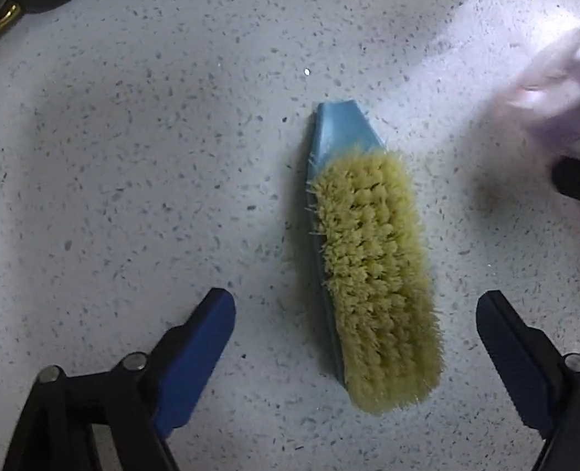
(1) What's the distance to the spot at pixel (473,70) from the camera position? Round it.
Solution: From the lens, the spot at pixel (473,70) is about 14 centimeters away.
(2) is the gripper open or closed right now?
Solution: it's open, with its two fingers spread apart.
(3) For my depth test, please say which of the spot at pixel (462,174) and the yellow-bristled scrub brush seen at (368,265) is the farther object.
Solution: Comparing how far the spot at pixel (462,174) and the yellow-bristled scrub brush seen at (368,265) are from the camera, the farther is the spot at pixel (462,174).
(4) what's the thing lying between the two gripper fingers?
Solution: it's a scrub brush with yellowish bristles and a blue back.
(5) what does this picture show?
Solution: a blue brush with yellowish bristles lies bristles-up on a speckled pale surface between two dark gripper fingers, with a blurry pale pinkish object at the right edge.
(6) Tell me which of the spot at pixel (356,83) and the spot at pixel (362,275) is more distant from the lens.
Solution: Of the two, the spot at pixel (356,83) and the spot at pixel (362,275), the farther is the spot at pixel (356,83).
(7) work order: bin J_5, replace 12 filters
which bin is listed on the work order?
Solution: bin J_5
